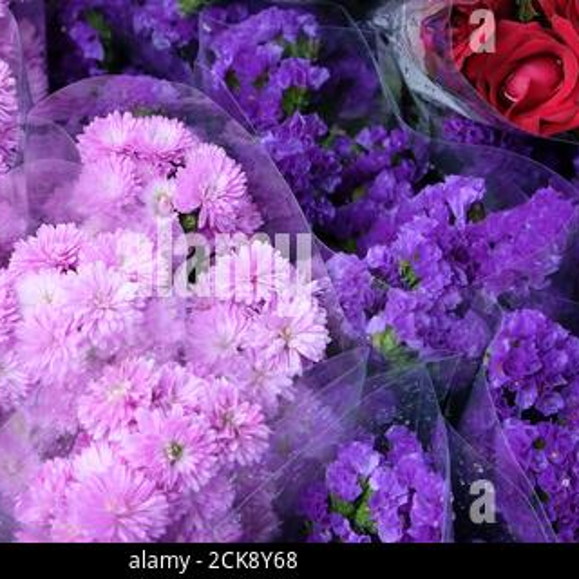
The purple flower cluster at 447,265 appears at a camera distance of 100.4 centimeters.
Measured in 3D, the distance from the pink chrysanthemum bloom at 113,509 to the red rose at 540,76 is 42.0 centimeters.
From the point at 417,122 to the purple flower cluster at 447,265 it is 19.8 centimeters.
